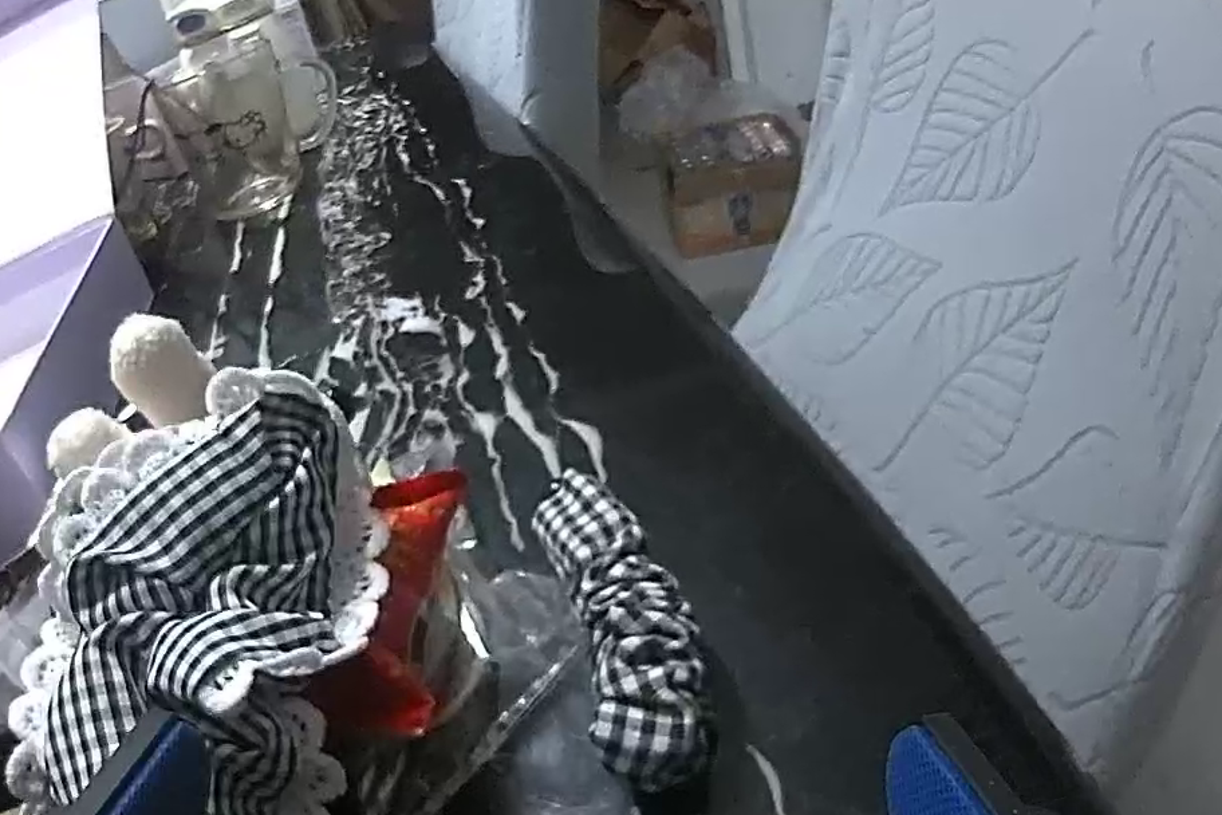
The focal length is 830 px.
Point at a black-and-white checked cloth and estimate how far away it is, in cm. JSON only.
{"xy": [650, 736], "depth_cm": 16.1}
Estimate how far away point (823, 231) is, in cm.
54.0
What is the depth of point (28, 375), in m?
0.287
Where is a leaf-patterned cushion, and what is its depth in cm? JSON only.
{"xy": [1135, 89], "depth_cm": 30.2}
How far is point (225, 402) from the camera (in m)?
0.159
